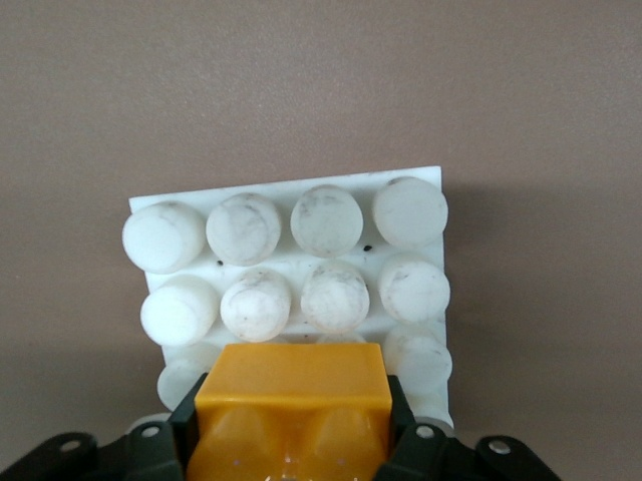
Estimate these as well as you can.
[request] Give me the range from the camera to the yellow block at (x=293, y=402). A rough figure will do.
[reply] approx. 12cm
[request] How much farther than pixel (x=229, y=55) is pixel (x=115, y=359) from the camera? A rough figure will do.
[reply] approx. 3cm
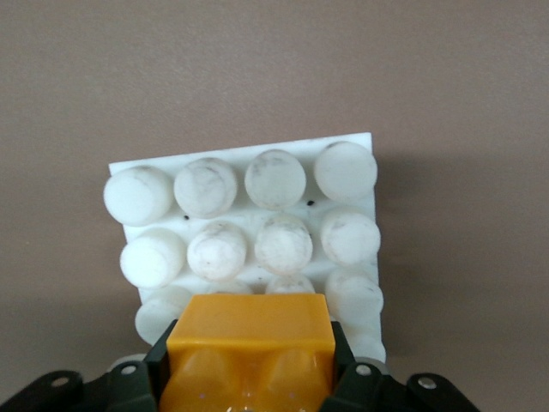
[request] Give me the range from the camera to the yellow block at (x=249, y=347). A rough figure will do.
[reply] approx. 12cm
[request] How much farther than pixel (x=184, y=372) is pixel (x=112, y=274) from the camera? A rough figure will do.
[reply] approx. 7cm
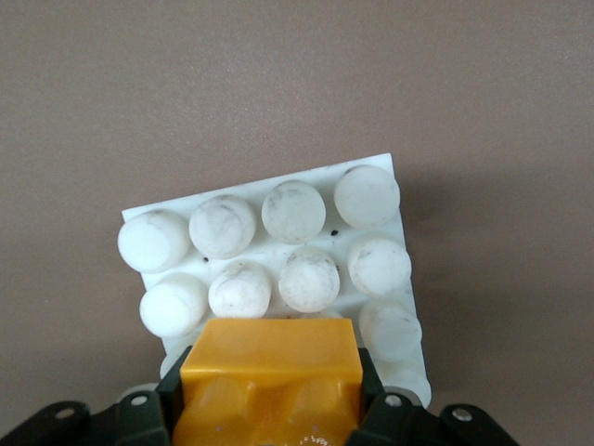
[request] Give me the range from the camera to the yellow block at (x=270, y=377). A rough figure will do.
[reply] approx. 12cm
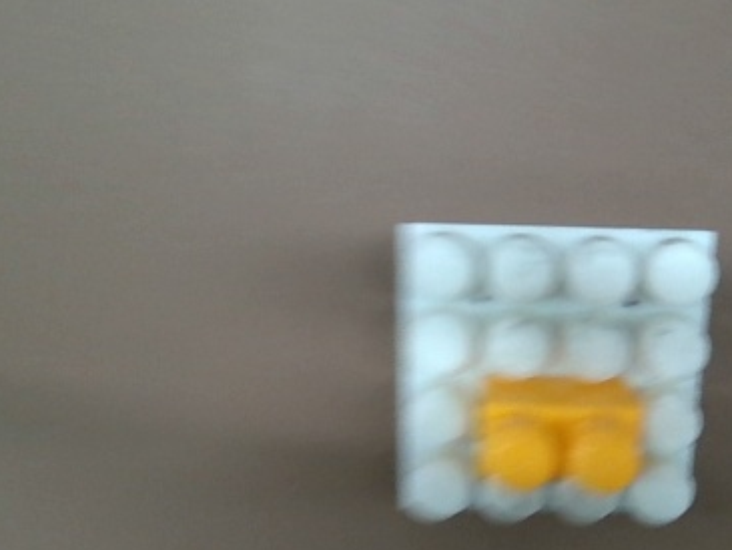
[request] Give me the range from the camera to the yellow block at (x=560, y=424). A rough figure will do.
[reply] approx. 29cm
